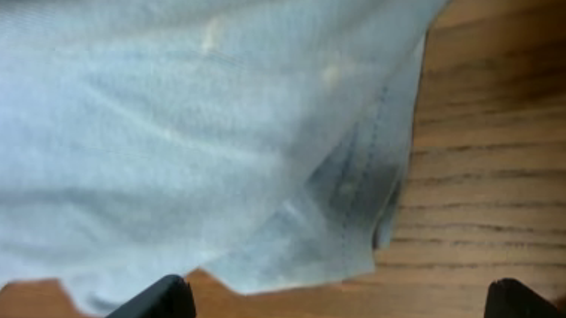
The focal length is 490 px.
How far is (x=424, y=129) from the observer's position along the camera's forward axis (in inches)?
5.07

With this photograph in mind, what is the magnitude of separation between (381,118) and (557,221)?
5.6 centimetres

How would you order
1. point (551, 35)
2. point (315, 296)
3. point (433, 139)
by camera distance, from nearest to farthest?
1. point (551, 35)
2. point (433, 139)
3. point (315, 296)

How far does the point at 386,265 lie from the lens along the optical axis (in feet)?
0.51

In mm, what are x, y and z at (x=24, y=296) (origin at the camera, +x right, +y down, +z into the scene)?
(-121, 65, 248)

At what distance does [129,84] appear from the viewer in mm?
141

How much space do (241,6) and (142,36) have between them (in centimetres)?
3.0

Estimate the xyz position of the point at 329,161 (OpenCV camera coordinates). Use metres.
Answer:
(0.014, 0.001, 0.139)

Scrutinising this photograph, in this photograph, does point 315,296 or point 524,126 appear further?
point 315,296

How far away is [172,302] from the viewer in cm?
9.1

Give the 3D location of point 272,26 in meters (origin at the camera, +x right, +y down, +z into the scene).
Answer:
(-0.002, -0.033, 0.121)

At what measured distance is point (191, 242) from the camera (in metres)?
0.17

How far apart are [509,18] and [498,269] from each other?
0.07 metres

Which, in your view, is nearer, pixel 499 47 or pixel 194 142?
pixel 499 47

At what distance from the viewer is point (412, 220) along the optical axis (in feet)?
0.47

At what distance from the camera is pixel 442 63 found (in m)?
0.12

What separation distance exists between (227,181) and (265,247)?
1.07 inches

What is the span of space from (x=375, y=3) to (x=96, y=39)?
3.05 inches

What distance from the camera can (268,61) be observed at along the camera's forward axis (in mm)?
126

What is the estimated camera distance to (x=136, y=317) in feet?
0.26

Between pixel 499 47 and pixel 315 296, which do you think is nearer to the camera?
pixel 499 47

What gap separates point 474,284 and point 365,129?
60mm

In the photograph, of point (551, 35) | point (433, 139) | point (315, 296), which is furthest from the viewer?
point (315, 296)
